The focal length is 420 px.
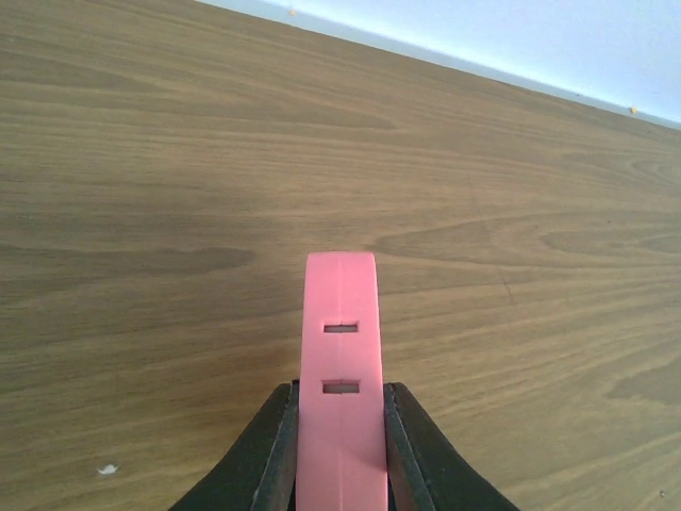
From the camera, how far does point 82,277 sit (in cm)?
12.7

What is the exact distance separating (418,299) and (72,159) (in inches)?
5.64

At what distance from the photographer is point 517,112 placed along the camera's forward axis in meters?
0.294

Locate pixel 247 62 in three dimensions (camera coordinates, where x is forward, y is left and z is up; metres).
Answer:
(0.193, 0.043, 0.092)

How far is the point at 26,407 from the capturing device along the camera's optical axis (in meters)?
0.110

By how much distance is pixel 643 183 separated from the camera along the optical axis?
347mm

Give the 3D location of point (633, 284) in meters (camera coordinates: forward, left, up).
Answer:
(0.277, -0.198, -0.017)

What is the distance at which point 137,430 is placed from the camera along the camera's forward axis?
0.119 m

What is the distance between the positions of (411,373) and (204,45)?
6.63 inches

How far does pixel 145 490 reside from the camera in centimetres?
11.5

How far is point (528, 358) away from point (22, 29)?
9.88 inches

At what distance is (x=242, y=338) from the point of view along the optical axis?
0.143 metres

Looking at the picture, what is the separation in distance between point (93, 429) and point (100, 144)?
0.095 metres

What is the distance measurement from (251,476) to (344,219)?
0.136 metres

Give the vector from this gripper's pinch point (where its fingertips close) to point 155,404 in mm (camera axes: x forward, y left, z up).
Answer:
(28, 55, -9)

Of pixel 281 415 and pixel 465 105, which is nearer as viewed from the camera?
pixel 281 415

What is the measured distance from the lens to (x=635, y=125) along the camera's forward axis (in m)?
0.391

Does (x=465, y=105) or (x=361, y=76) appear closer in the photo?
(x=361, y=76)

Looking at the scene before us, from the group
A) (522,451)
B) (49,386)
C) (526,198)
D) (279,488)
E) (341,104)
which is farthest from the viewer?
(526,198)

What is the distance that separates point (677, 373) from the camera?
0.261m

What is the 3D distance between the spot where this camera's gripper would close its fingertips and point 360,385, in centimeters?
1.8

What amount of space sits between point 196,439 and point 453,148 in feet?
0.653

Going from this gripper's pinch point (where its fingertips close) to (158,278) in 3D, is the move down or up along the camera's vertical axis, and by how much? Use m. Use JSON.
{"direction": "up", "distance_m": 0.028}

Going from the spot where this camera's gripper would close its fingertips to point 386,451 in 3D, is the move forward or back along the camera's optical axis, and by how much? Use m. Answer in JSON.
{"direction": "back", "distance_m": 0.017}

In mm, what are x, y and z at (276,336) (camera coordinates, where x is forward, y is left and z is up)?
(149, 22, -27)

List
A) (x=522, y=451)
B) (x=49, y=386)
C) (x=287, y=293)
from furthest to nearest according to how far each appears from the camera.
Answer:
1. (x=522, y=451)
2. (x=287, y=293)
3. (x=49, y=386)

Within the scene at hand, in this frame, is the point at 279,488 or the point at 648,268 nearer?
the point at 279,488
